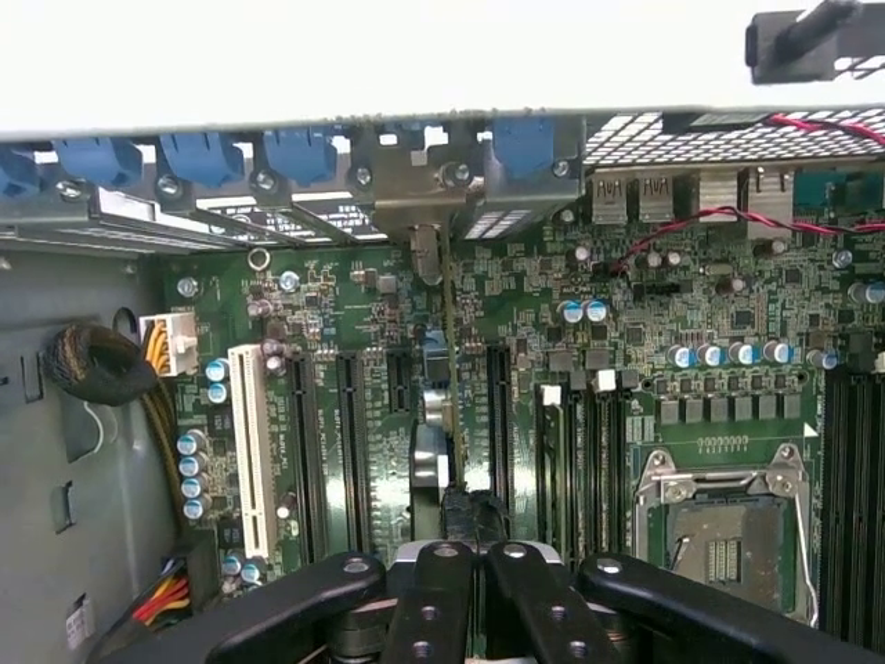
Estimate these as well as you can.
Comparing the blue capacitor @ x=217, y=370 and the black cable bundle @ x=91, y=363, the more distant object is the blue capacitor.
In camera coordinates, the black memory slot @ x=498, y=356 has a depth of nine inches.
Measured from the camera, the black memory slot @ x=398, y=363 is nine inches away.
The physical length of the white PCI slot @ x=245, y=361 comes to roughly three inches.
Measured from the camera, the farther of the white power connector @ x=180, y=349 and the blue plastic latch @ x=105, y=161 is the white power connector.
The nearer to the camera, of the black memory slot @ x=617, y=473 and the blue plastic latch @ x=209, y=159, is the blue plastic latch.
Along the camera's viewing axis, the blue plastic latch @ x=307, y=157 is four inches out.
